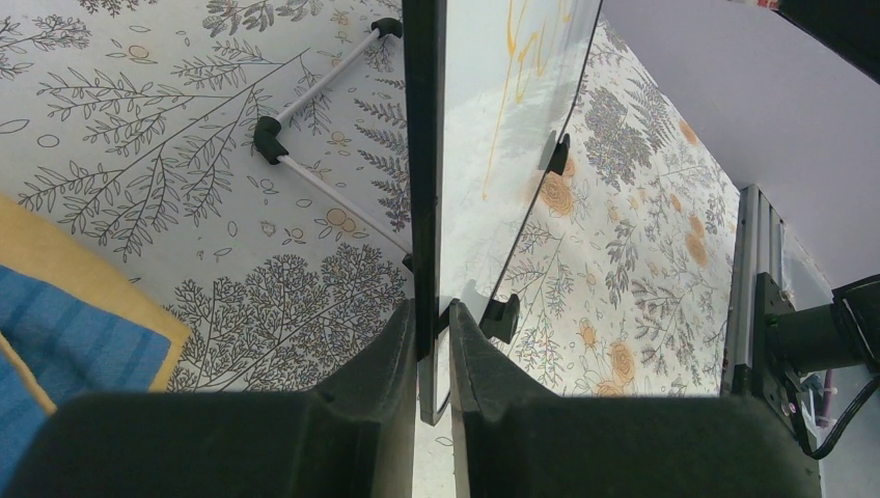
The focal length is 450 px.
Aligning the TCP with the whiteboard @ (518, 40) requires a shift to the right.
